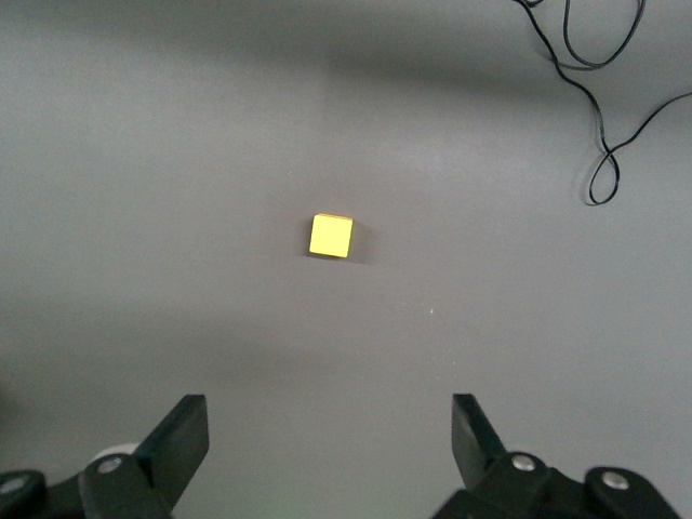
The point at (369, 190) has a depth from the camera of 59.2 centimetres.
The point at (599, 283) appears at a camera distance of 60.7 centimetres.
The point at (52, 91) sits 57.7 centimetres from the camera.
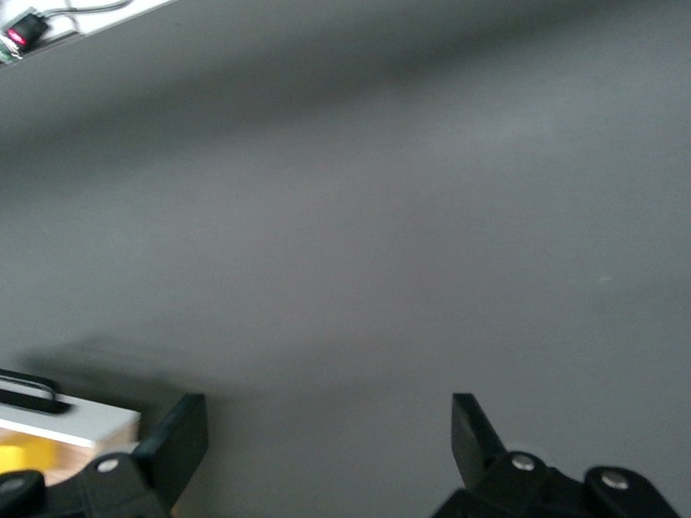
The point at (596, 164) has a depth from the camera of 51.4 centimetres.
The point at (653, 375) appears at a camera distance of 54.0 centimetres.
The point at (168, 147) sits 57.6 centimetres from the camera.
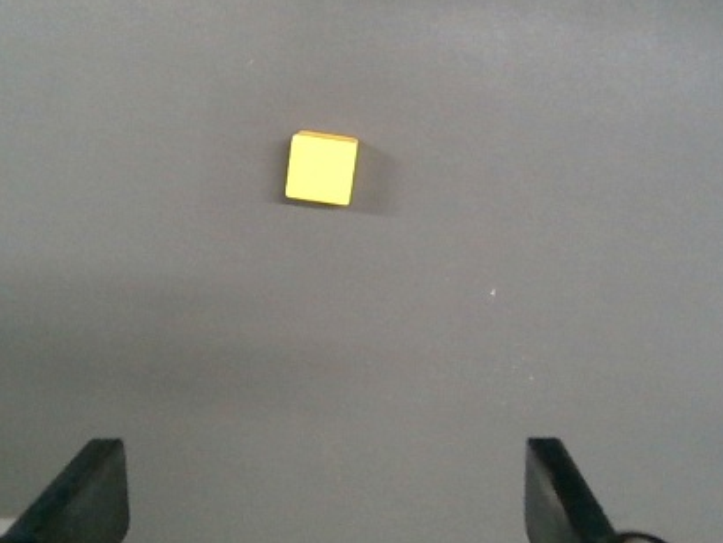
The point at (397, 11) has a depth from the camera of 54.4 centimetres.
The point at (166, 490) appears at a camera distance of 64.6 centimetres.
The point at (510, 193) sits 58.0 centimetres from the camera.
